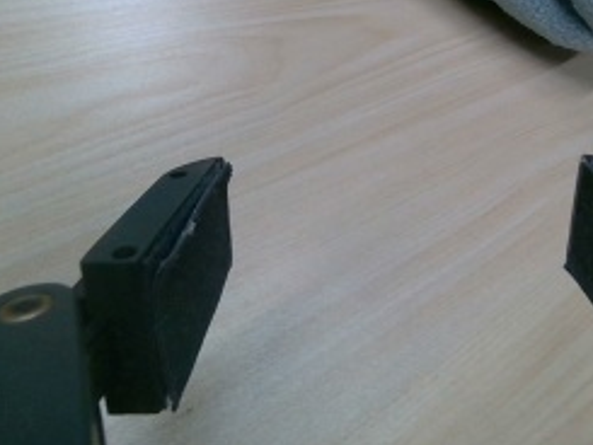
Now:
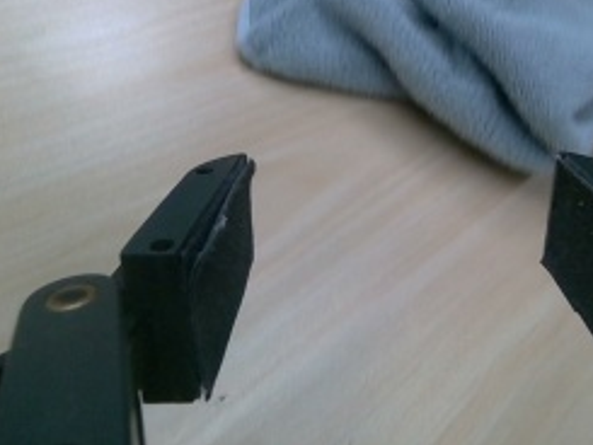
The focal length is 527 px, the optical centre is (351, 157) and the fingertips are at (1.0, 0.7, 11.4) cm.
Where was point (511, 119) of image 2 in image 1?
out of view
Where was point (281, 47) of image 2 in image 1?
out of view
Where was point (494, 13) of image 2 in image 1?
out of view
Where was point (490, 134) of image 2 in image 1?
[536, 9]
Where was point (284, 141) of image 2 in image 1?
[346, 4]
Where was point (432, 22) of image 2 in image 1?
out of view
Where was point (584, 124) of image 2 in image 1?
out of view
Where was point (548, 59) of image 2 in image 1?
out of view
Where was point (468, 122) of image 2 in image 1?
out of view
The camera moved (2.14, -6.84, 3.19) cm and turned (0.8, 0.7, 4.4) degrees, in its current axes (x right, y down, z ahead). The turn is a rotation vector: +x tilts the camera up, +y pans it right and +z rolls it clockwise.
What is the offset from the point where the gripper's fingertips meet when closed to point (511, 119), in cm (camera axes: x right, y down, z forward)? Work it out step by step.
In image 1: out of view, so can't triangulate
Depth by eye ≈ 26.2 cm
Right of the camera = (x − centre x) × depth ÷ focal length = (511 − 351) × 26.2 ÷ 527 = 8.0 cm
Down from the camera = (y − centre y) × depth ÷ focal length = (119 − 157) × 26.2 ÷ 527 = -1.9 cm
From the fingertips = (right, down, depth) − fingertips = (8.0, -1.9, 26.2) − (1.0, 0.7, 11.4) = (7.0, -2.6, 14.8) cm
If I closed now, would that point be between the fingertips? no
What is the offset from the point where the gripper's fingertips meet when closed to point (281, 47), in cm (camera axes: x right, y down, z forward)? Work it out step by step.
In image 1: out of view, so can't triangulate
Depth by eye ≈ 27.5 cm
Right of the camera = (x − centre x) × depth ÷ focal length = (281 − 351) × 27.5 ÷ 527 = -3.7 cm
Down from the camera = (y − centre y) × depth ÷ focal length = (47 − 157) × 27.5 ÷ 527 = -5.7 cm
From the fingertips = (right, down, depth) − fingertips = (-3.7, -5.7, 27.5) − (1.0, 0.7, 11.4) = (-4.7, -6.4, 16.1) cm
If I closed now, would that point be between the fingertips? no
